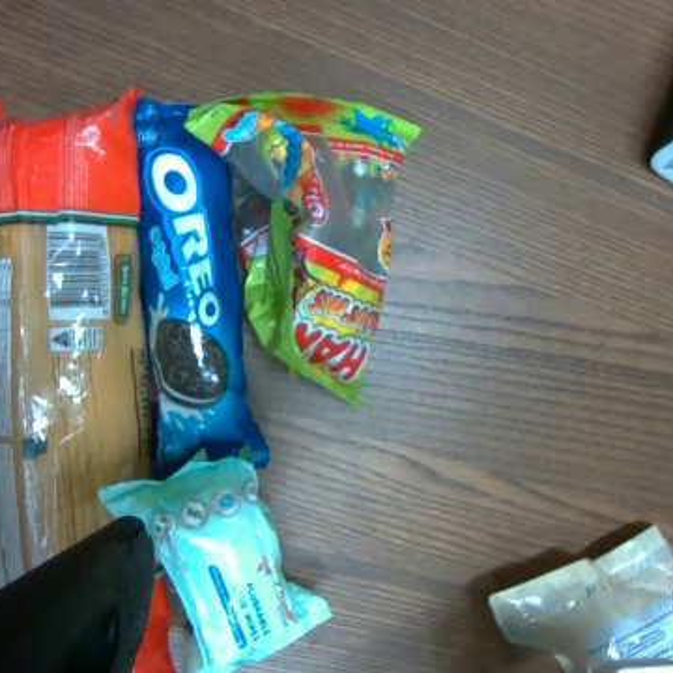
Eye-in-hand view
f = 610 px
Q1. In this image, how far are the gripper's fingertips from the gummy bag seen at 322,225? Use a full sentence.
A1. The distance separating the gummy bag seen at 322,225 from the fingertips is 8 in.

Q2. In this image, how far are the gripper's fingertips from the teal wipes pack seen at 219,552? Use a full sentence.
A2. The distance separating the teal wipes pack seen at 219,552 from the fingertips is 9 in.

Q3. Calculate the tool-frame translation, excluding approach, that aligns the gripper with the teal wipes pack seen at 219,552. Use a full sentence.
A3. The alignment correction needed for the teal wipes pack seen at 219,552 in the tool frame is 4 in to the left and 6 in down.

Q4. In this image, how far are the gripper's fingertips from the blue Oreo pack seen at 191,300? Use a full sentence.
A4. The distance separating the blue Oreo pack seen at 191,300 from the fingertips is 9 in.

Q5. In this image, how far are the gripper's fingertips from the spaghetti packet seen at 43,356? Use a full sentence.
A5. The distance separating the spaghetti packet seen at 43,356 from the fingertips is 10 in.

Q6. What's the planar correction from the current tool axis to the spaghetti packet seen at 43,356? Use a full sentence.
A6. To line the gripper up with the spaghetti packet seen at 43,356 in its own frame, it should move 6 in to the left and 2 in down.

